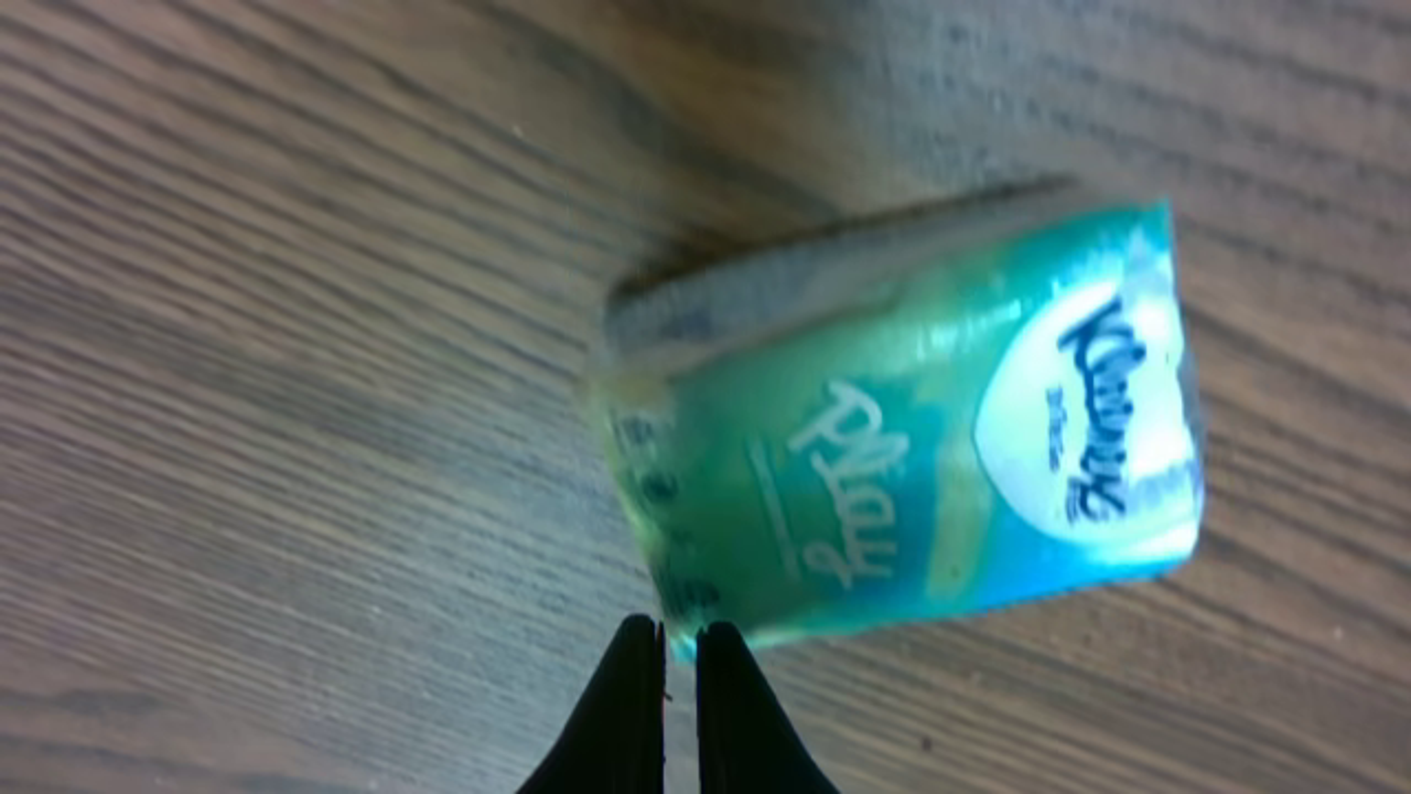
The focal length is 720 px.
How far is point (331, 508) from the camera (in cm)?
13.4
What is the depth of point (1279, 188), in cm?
9.9
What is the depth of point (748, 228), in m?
0.11
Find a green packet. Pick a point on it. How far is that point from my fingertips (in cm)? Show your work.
Where the fingertips would meet: at (697, 657), depth ≈ 9.5 cm
Green packet: at (894, 415), depth ≈ 8.6 cm
Forward = object depth - fingertip depth = 8.6 - 9.5 = -0.9 cm
Right of the fingertips ≈ 2.4 cm
Down from the fingertips ≈ -3.2 cm
Straight-line distance = √(forward² + right² + down²) = √((-0.9)² + 2.4² + (-3.2)²) = 4.1 cm
